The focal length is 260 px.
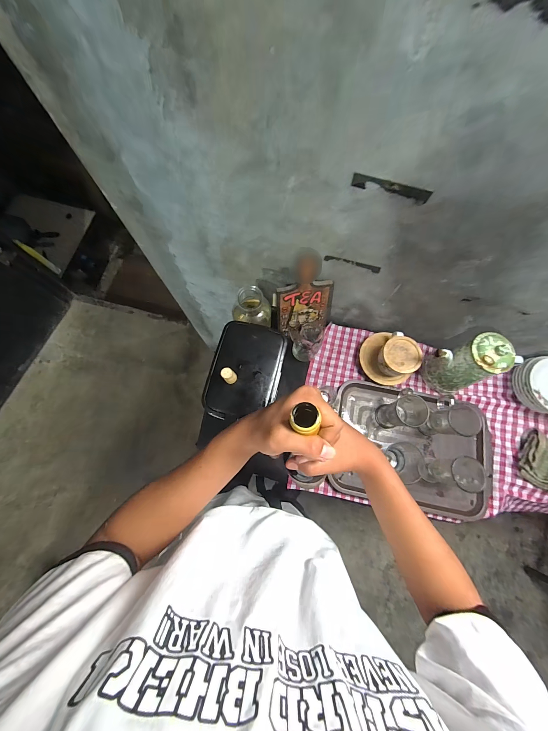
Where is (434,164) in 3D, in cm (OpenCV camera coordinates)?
(21.6, -27.0, 35.1)

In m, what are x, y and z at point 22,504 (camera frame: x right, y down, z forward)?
(-1.270, 0.702, 1.322)

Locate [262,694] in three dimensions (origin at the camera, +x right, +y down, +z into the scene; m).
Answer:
(-0.007, 0.208, 0.165)

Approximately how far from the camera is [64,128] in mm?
446

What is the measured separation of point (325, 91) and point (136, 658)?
552mm

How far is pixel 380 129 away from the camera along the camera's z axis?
0.33 metres

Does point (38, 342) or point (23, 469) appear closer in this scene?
point (23, 469)

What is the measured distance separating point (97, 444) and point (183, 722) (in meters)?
1.62

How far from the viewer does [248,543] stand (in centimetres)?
32.8

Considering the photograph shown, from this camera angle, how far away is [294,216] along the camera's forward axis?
1.639ft

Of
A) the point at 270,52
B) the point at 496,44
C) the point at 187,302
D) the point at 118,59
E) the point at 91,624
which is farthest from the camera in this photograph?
the point at 187,302

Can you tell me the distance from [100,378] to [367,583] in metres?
1.83

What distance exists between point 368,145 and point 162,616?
55.2cm

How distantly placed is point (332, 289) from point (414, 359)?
283 millimetres

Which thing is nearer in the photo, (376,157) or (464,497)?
(376,157)

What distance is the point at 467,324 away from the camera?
0.68 meters

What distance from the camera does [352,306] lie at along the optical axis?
0.73 metres

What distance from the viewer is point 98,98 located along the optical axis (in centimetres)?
39.0

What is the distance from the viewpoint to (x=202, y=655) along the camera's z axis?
0.591 ft

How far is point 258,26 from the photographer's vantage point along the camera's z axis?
27.7cm

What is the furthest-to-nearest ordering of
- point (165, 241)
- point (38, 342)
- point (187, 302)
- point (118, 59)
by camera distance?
1. point (38, 342)
2. point (187, 302)
3. point (165, 241)
4. point (118, 59)

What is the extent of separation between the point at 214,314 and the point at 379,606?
1.53 meters

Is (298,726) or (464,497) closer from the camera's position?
(298,726)
